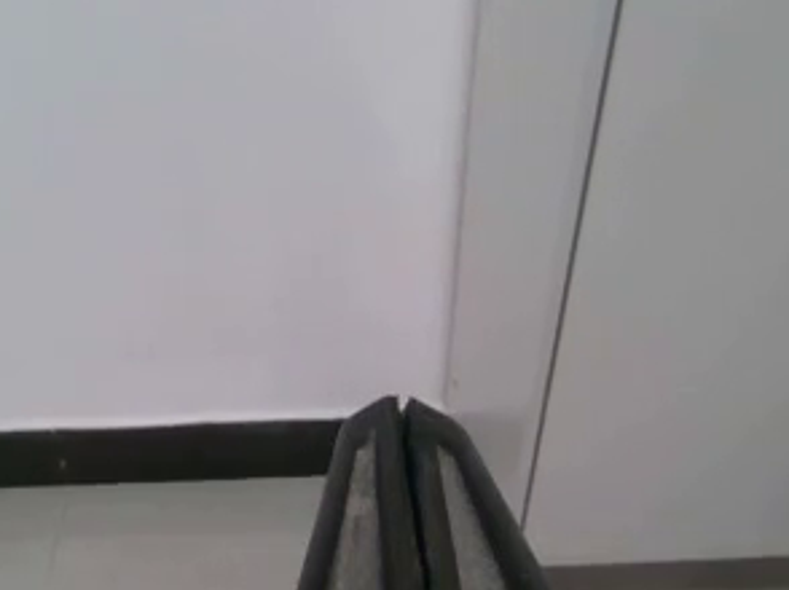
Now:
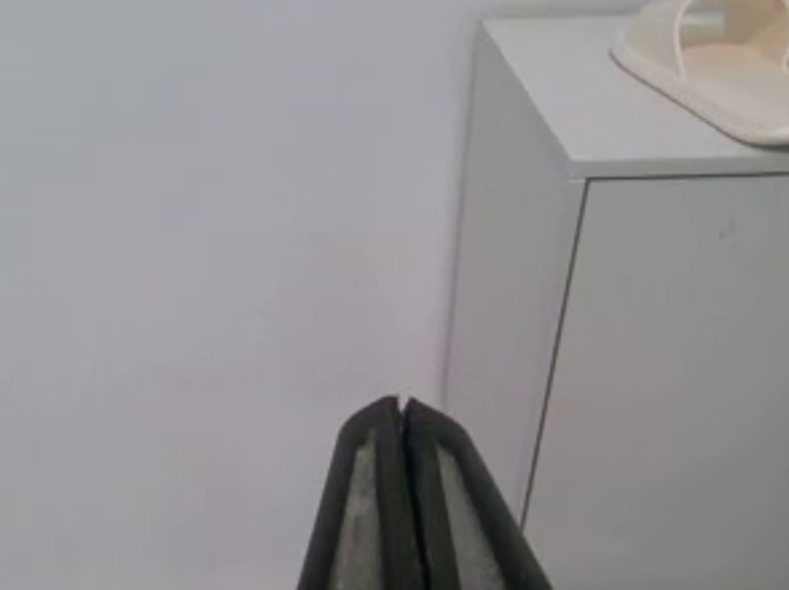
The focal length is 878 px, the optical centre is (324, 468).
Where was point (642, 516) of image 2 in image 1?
[763, 79]
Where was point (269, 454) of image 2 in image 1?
[245, 188]
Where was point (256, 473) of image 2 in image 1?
[229, 218]
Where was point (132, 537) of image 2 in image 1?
[78, 317]
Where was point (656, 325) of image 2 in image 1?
out of view
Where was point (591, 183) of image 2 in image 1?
out of view
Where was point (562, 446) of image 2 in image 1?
out of view
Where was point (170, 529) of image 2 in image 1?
[124, 305]
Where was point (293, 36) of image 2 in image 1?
out of view
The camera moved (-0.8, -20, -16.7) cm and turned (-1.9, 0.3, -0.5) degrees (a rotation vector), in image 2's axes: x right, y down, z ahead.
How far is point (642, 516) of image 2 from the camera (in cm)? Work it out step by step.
In image 1: (763, 79)
Lens distortion: too large to triangulate
Estimated depth ≈ 52.0 cm
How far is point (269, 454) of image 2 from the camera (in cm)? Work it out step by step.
In image 1: (245, 188)
Lens distortion: small
Corrected for the turn = (245, 188) rotated by (1.9, -0.3, 0.5) degrees = (242, 155)
Disparity in y = 155 - 454 = -299 px
Pixels from centre = 155 - 468 = -313 px
Depth = (focal length × move down - pixels from centre × move ahead) / disparity = (878 × (-20) - (-313) × (-16.7)) / (-299) = (-17560 - 5227.1) / (-299) = -22787.1 / (-299) = 76.2 cm
